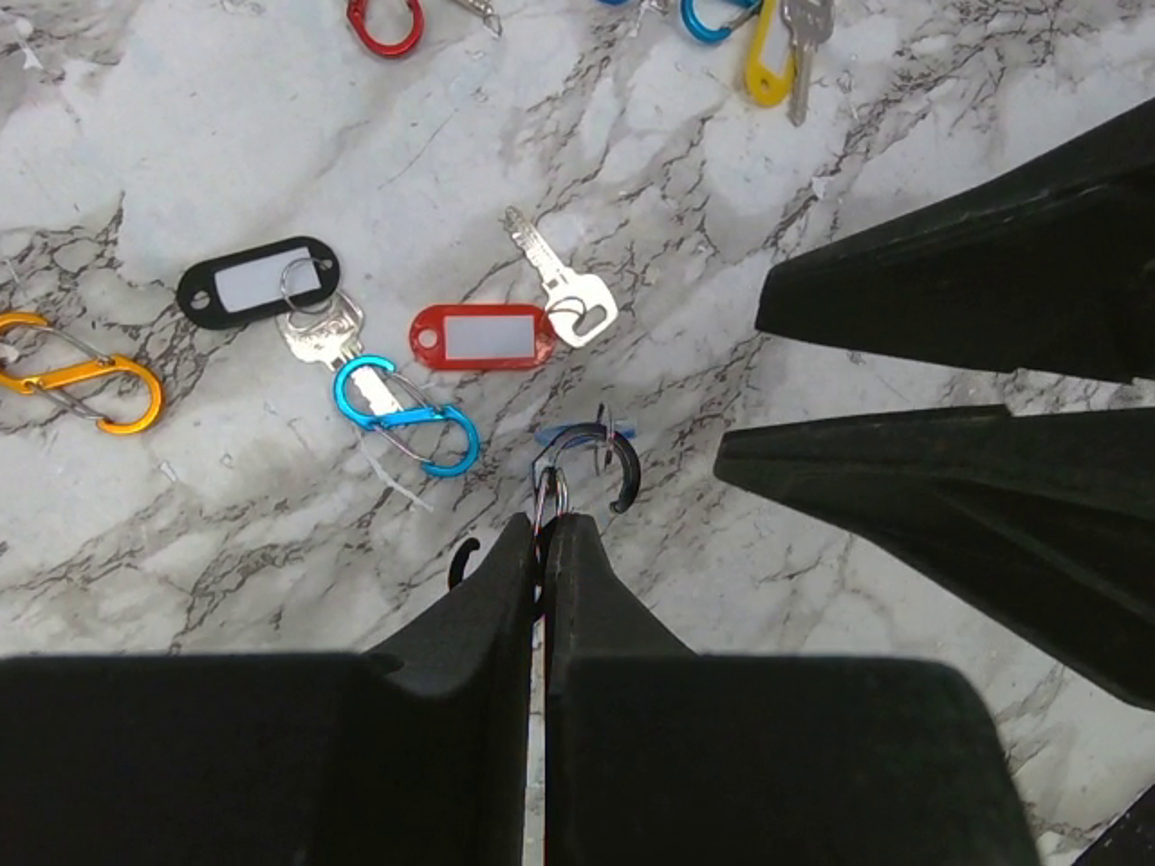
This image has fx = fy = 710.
If a hook dragged the orange carabiner at (x=105, y=365) horizontally until it lined up with the picture's centre, would it move left or right?
(A) left
(B) right
(B)
Is the black tag at (x=222, y=293)'s pixel x-coordinate less than half the image width?
(A) no
(B) yes
(B)
If only the left half of the picture were kept, would the red carabiner at (x=403, y=49) be cropped out?
(A) no
(B) yes
(A)
If every pixel's x is replaced by the image width minus x, which side of the orange carabiner at (x=105, y=365) does the red carabiner at (x=403, y=49) land on, left or right?
(A) left
(B) right
(A)
If paper is unrolled rightward across the image from beyond both, which of the black tag at (x=222, y=293) or the red tag at (x=452, y=334) vanishes under it second?
(A) the black tag
(B) the red tag
(B)
